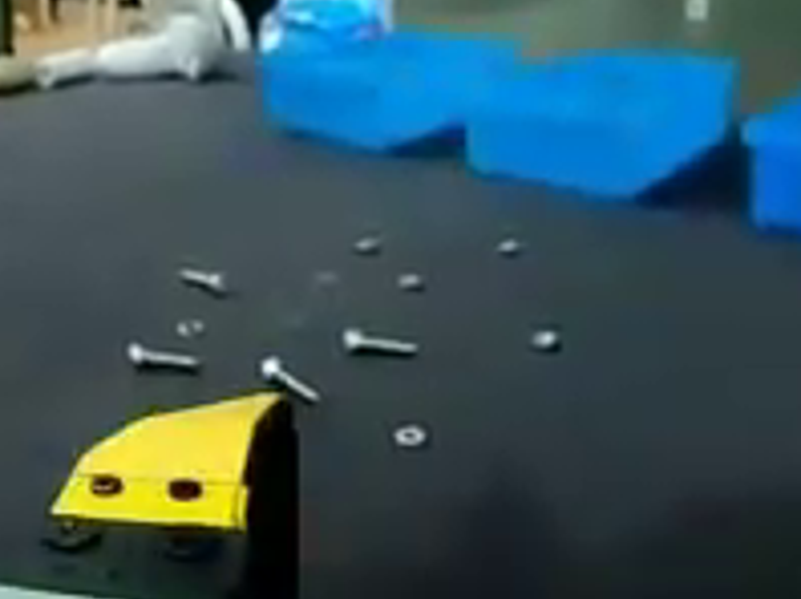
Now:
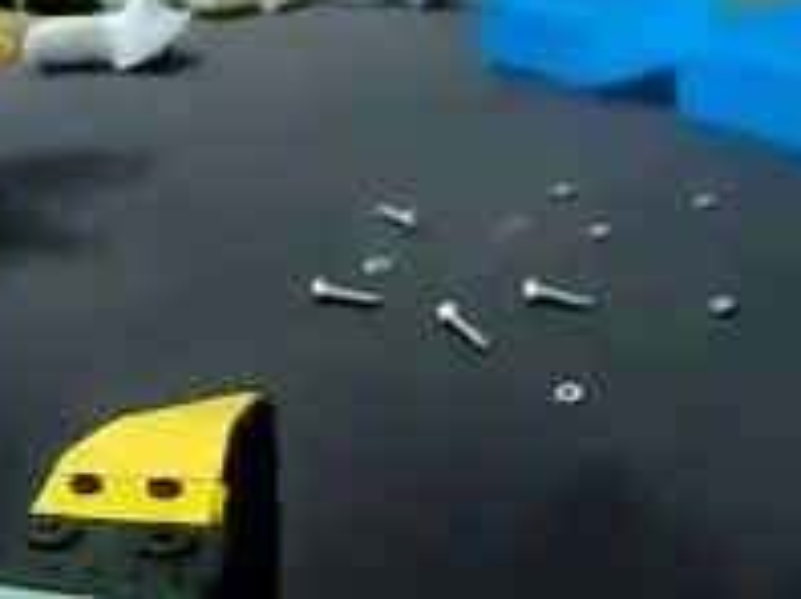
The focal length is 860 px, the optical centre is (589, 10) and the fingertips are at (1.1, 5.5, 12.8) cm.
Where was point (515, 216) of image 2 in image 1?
[323, 273]
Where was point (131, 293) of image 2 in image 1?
out of view
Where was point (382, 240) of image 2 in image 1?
[192, 304]
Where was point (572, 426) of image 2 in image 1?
[424, 467]
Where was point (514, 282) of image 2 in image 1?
[334, 335]
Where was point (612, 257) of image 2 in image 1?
[427, 304]
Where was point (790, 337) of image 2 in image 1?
[625, 364]
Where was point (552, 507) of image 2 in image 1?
[456, 538]
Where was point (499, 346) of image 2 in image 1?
[330, 397]
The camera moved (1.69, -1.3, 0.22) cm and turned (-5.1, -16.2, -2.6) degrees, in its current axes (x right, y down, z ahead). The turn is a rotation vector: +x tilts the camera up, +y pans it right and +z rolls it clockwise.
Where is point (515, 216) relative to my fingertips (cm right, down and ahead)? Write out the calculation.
In image 1: (323, 273)
Lens distortion: too large to triangulate
Depth by eye: about 38.1 cm
Right of the camera: about -3.3 cm
Down from the camera: about 9.3 cm
Offset = (right, down, depth) - fingertips = (-3.3, 9.3, 38.1) - (1.1, 5.5, 12.8) = (-4.4, 3.8, 25.3) cm
Would closing now pinch that exact spot? no
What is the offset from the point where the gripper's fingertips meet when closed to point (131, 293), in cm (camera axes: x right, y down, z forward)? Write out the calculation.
In image 1: out of view, so can't triangulate
Depth by eye: about 29.0 cm
Right of the camera: about -18.0 cm
Down from the camera: about 11.1 cm
Offset = (right, down, depth) - fingertips = (-18.0, 11.1, 29.0) - (1.1, 5.5, 12.8) = (-19.1, 5.6, 16.2) cm
Would closing now pinch that exact spot? no
